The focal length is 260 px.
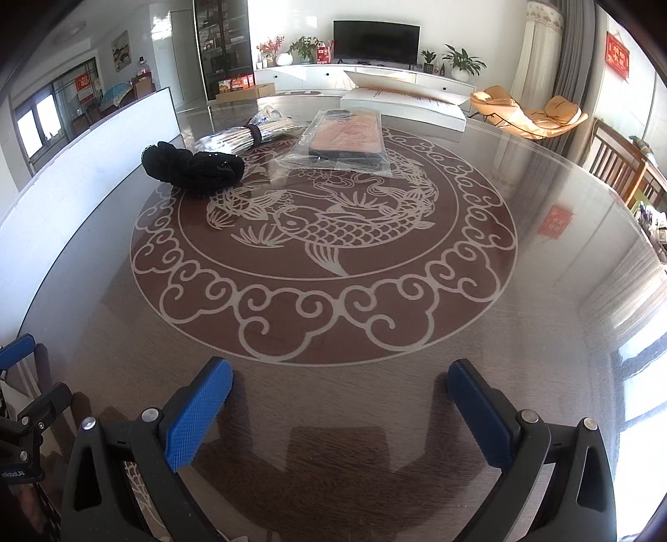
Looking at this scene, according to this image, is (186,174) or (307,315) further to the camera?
(186,174)

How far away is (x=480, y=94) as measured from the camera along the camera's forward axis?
4.521 ft

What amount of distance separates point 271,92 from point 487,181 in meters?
3.04

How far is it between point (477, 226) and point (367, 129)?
178mm

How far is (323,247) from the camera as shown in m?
0.16

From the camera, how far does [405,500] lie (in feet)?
0.26

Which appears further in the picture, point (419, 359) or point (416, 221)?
point (416, 221)

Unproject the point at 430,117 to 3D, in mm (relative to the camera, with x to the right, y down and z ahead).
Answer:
(147, -267, 322)

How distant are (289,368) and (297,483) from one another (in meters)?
0.06

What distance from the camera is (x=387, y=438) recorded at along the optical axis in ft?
0.32

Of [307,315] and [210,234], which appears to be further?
[210,234]

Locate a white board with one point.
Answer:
(104, 146)

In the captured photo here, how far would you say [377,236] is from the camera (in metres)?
0.17

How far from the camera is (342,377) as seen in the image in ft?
0.38

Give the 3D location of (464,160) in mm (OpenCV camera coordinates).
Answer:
(150, -149, 252)

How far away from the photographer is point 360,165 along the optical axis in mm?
212

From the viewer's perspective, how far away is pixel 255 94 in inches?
82.98

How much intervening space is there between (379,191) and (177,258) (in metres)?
0.17
